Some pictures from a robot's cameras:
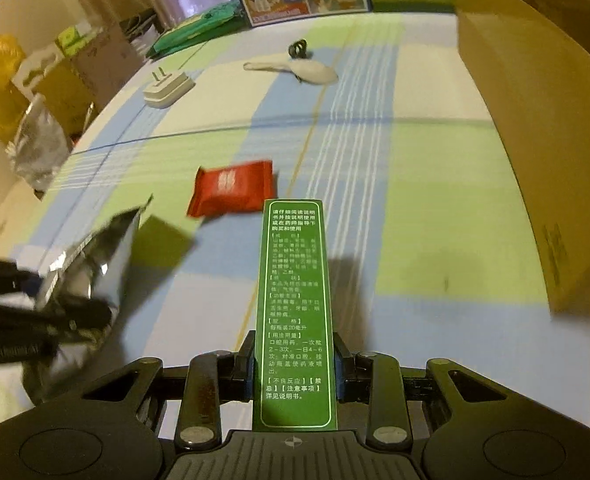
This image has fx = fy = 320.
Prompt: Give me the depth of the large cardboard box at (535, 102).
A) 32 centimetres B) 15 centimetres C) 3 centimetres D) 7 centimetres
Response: B)

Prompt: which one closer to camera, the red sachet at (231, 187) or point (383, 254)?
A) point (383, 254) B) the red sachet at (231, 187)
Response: A)

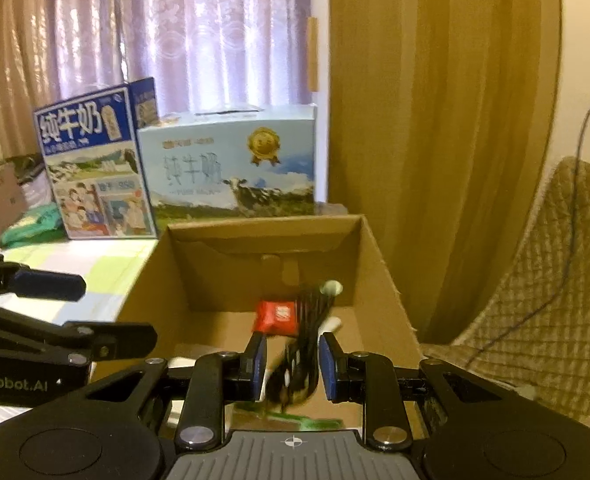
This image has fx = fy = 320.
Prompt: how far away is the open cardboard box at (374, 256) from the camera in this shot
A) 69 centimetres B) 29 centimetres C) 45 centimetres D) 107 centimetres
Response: B)

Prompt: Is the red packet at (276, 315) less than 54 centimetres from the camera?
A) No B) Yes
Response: B)

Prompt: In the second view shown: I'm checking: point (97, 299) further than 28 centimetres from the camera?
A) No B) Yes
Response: B)

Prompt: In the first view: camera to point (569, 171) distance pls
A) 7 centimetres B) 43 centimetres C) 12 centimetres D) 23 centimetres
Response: C)

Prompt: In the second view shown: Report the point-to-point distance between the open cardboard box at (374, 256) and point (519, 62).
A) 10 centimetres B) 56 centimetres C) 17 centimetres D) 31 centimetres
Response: B)

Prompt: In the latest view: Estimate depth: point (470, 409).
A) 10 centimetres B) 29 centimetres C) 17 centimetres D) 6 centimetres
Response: D)

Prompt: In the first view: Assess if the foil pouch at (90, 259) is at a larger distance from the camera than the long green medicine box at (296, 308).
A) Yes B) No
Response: A)

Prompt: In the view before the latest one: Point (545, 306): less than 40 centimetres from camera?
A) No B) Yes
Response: B)

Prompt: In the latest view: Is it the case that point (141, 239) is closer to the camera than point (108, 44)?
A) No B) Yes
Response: B)

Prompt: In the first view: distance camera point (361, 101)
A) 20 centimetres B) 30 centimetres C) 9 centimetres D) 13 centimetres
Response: B)

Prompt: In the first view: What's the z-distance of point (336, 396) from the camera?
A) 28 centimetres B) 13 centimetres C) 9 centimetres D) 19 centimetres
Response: C)

